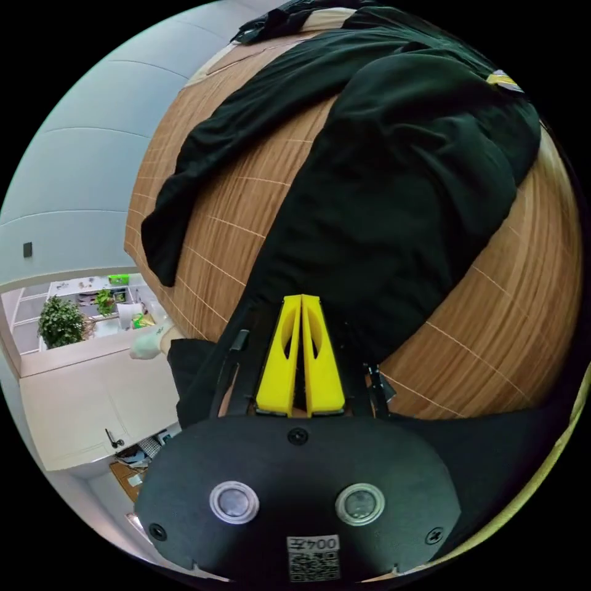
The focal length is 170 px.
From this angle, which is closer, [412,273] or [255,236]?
[412,273]

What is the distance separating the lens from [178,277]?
1.213 ft

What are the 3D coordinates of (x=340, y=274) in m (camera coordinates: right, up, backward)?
(0.045, 0.029, -0.187)

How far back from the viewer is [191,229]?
0.325 metres

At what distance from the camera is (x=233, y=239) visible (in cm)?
27.0

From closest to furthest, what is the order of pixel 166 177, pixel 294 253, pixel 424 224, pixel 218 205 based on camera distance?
1. pixel 424 224
2. pixel 294 253
3. pixel 218 205
4. pixel 166 177

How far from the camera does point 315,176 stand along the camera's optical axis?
0.581ft

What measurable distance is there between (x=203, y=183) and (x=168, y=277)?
238 millimetres

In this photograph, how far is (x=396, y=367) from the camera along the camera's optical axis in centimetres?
18.7

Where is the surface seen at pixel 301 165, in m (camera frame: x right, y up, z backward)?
(0.004, 0.188, -0.200)

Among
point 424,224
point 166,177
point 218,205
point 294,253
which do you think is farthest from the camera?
point 166,177

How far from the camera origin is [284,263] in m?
0.214

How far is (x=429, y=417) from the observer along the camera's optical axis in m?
0.175

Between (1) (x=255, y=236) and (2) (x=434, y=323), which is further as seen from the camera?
(1) (x=255, y=236)

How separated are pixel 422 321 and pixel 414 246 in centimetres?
8.0

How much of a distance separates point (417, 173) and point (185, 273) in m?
0.453

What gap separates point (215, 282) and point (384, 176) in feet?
1.020

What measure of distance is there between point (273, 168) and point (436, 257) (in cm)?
24.8

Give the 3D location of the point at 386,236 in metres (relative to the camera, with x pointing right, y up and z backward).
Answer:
(0.087, 0.064, -0.156)

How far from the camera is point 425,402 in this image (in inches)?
6.93

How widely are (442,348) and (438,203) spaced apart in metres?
0.161

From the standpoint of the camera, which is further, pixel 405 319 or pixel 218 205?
pixel 218 205

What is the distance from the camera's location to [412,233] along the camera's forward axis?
0.145m
